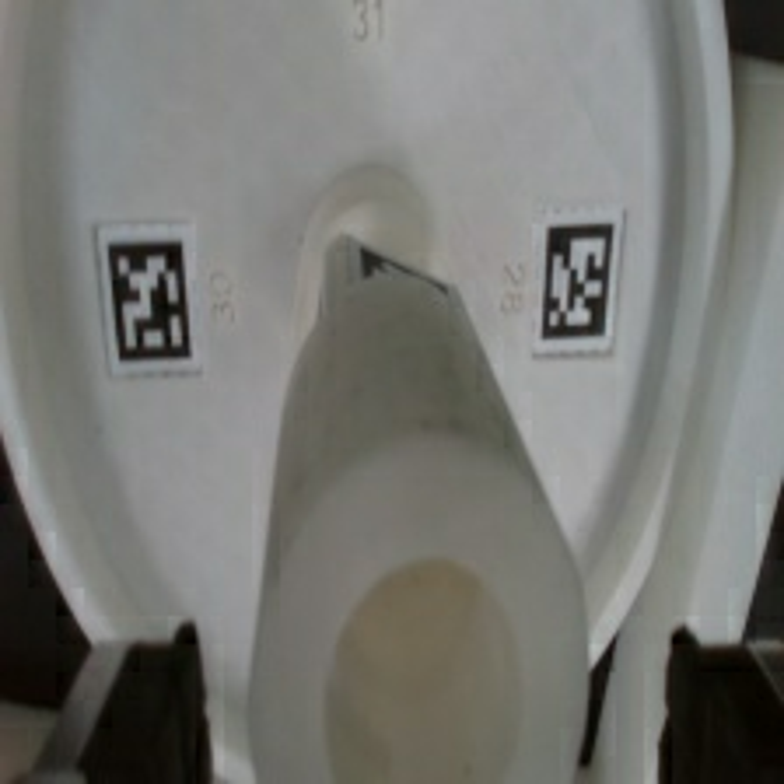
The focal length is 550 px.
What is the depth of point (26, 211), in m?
0.145
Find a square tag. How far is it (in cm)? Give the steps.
Pixel: (148, 271)
Opposite edges: (104, 301), (195, 296)
Span in pixels = sqrt((195 - 104)^2 + (301 - 296)^2) = 91 px
Physical span ≈ 2.5 cm
Distance = focal length * physical span / span in pixels = 550 * 2.5 / 91 = 15.1 cm
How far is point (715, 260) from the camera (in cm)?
15.5
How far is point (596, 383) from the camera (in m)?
0.175
